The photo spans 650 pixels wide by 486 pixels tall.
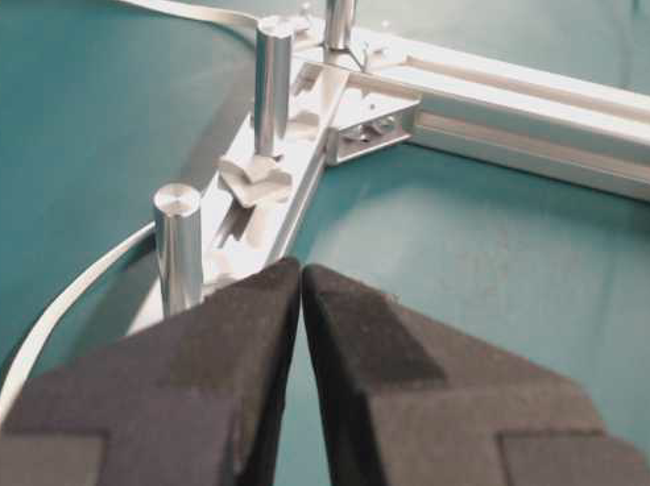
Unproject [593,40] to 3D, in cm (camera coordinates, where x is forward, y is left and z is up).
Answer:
(43.2, -13.6, 10.3)

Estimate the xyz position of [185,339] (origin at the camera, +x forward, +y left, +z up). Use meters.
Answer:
(0.114, 0.019, -0.013)

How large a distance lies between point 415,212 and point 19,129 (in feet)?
0.549

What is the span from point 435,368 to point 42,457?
1.82 inches

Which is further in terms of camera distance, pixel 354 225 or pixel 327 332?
pixel 354 225

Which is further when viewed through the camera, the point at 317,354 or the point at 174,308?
the point at 174,308

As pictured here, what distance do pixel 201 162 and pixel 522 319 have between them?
0.460 ft

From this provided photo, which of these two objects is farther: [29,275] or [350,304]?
[29,275]

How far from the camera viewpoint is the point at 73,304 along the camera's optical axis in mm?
284

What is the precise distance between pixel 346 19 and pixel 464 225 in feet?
0.315

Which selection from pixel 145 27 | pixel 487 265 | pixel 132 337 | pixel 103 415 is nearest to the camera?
pixel 103 415

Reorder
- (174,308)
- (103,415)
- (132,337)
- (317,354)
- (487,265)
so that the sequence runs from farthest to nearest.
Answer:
(487,265) > (174,308) > (317,354) > (132,337) > (103,415)

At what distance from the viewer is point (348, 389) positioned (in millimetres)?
102

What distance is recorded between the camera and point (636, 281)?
31.8 centimetres

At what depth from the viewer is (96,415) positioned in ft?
0.298

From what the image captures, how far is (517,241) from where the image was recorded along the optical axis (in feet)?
1.072

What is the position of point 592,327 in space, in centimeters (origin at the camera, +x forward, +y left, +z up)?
(30.1, -9.5, -3.0)

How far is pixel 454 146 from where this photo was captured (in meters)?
0.354

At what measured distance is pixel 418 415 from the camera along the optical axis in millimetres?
91

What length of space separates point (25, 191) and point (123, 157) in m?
0.041

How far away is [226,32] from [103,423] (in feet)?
1.117

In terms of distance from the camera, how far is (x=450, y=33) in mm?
424

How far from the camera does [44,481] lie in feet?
0.287
